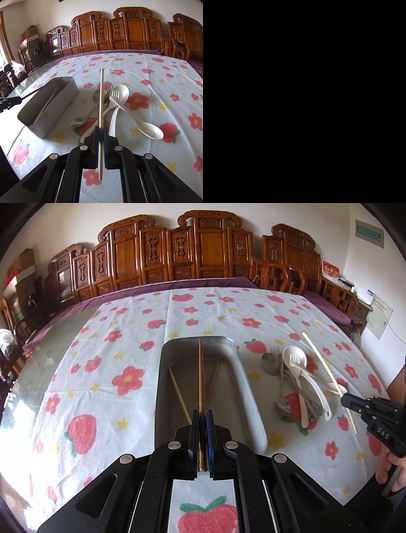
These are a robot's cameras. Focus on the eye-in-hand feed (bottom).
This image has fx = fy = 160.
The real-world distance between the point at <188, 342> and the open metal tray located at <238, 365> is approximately 99 mm.
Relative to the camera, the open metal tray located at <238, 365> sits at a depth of 236 mm.
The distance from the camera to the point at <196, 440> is 80 mm.
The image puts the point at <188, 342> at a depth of 271 mm.
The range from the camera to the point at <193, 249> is 930 mm.
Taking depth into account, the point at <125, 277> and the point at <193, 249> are 595 mm apart.
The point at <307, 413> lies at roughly 218 mm from the camera.
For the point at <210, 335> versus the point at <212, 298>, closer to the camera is the point at <210, 335>.
